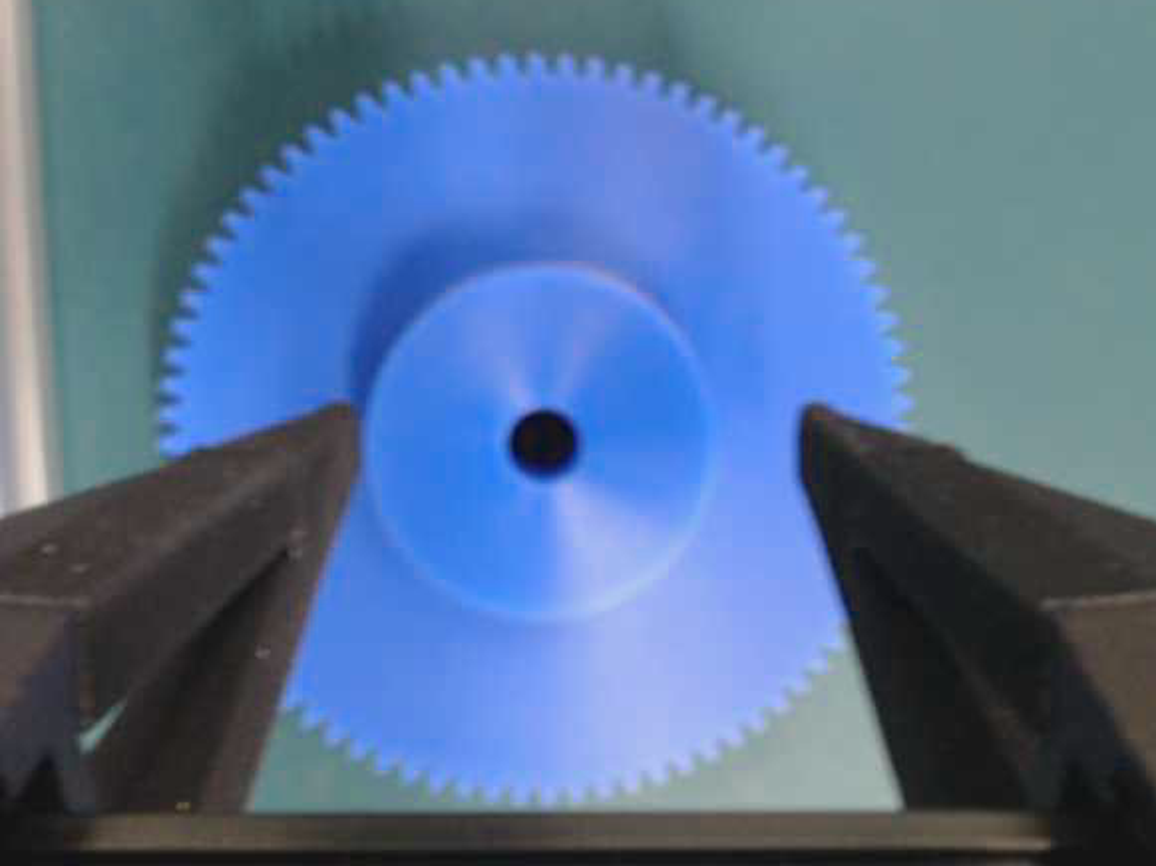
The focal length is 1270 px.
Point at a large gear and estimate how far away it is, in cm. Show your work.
Location: (542, 440)
Endpoints: (383, 92), (715, 752)
Apparent span = sqrt((715 - 383)^2 + (752 - 92)^2) = 739 px
Real span: about 10.4 cm
Depth = focal length * real span / apparent span = 1270 * 10.4 / 739 = 17.9 cm
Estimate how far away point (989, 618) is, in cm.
10.6
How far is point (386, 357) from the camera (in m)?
0.166
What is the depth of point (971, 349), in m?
0.184
